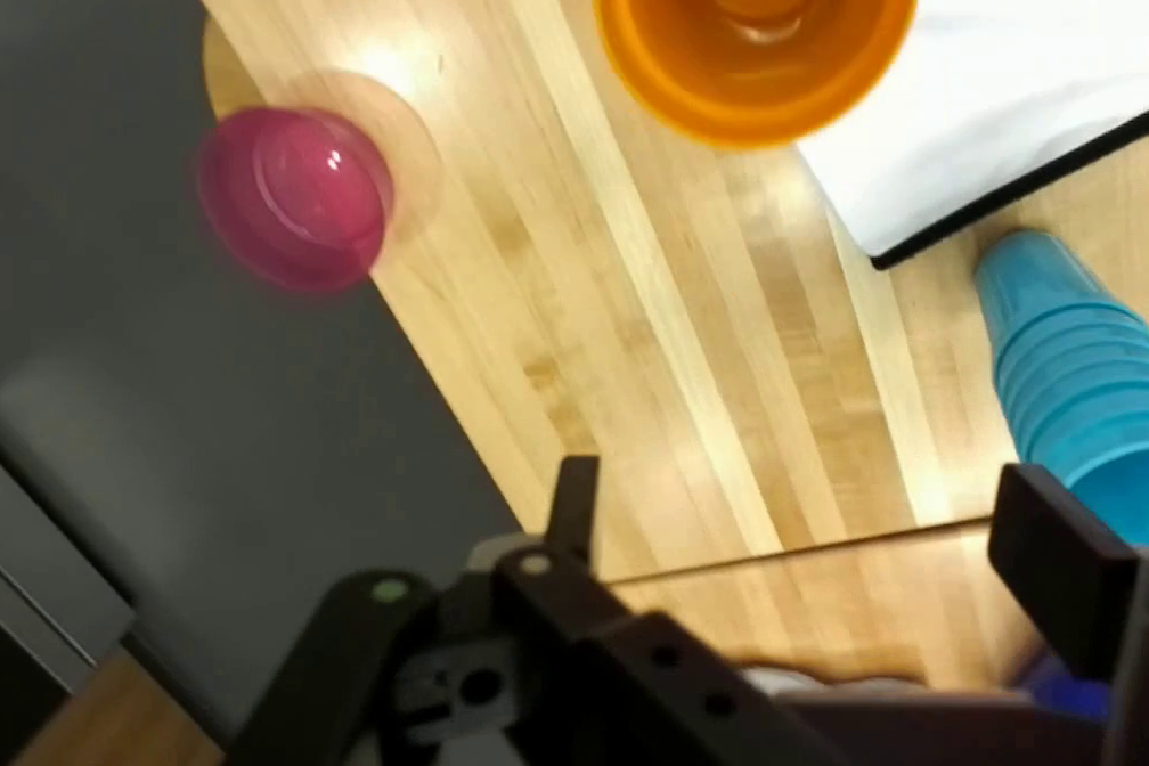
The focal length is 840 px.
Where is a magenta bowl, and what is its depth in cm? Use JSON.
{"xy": [292, 201], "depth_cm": 54.3}
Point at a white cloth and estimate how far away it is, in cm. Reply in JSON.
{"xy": [971, 115], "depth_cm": 46.2}
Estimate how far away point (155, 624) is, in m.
2.430
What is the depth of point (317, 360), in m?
1.831
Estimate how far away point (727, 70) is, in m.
0.292
